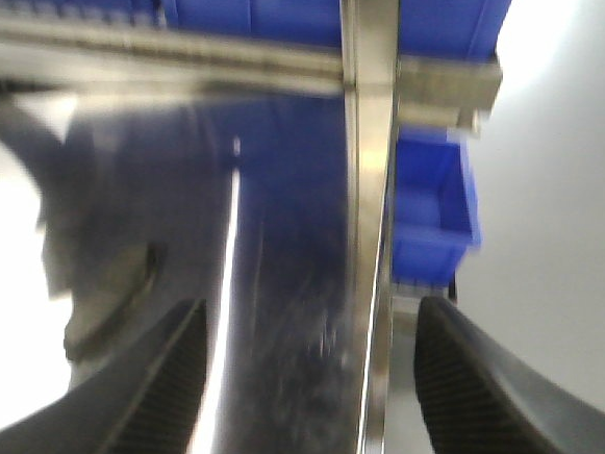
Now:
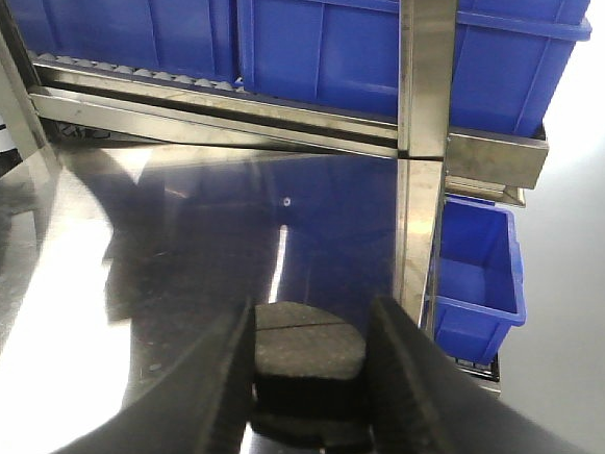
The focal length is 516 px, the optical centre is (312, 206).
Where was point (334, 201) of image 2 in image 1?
[278, 140]
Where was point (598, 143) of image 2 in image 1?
[543, 64]
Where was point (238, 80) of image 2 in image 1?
[159, 13]
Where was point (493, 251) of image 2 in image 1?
[445, 181]
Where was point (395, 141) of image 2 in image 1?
[340, 73]
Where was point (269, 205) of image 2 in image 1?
[209, 152]
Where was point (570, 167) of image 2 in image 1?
[516, 90]
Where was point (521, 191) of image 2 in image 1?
[476, 113]
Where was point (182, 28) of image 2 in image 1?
out of view
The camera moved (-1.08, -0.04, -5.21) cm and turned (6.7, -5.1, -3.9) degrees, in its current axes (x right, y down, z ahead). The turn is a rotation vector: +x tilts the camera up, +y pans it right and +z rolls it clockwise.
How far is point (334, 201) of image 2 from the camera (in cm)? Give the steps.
Match in image 1: (278, 140)
Lens distortion: small
Without the rotation = (278, 140) rotated by (-6.7, 5.1, 3.9) degrees = (327, 200)
Parallax in x = 327 - 334 = -7 px, too small to triangulate
Estimated depth ≈ 62.7 cm
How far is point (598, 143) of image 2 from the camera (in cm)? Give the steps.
Match in image 1: (543, 64)
Lens distortion: small
Without the rotation = (543, 64) rotated by (-6.7, 5.1, 3.9) degrees = (602, 140)
Parallax in x = 602 - 598 = 4 px, too small to triangulate
Estimated depth ≈ 210.1 cm
